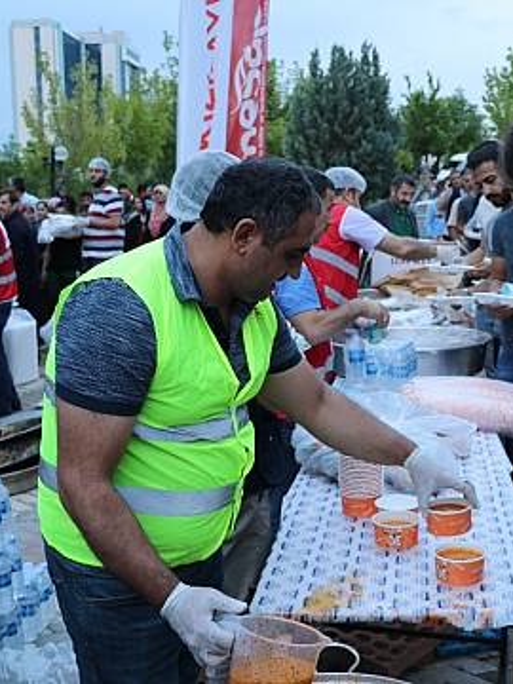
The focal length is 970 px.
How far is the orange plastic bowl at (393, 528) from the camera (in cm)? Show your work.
Opposite edges: (373, 531), (419, 531)
Real span ~ 12.5 cm
Span in the image = 419 - 373 = 46 px
Depth = focal length * real span / span in the image = 970 * 12.5 / 46 = 263.6 cm
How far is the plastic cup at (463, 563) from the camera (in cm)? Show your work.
Opposite edges: (435, 565), (485, 565)
Real span ~ 12.4 cm
Span in the image = 485 - 435 = 50 px
Depth = focal length * real span / span in the image = 970 * 12.4 / 50 = 240.6 cm
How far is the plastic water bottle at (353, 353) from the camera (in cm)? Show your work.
Opposite edges: (355, 330), (355, 383)
Real span ~ 22.5 cm
Span in the image = 383 - 330 = 53 px
Depth = focal length * real span / span in the image = 970 * 22.5 / 53 = 411.8 cm
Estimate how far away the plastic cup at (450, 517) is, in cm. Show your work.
Opposite edges: (424, 517), (472, 517)
Real span ~ 13.4 cm
Span in the image = 472 - 424 = 48 px
Depth = focal length * real span / span in the image = 970 * 13.4 / 48 = 270.8 cm
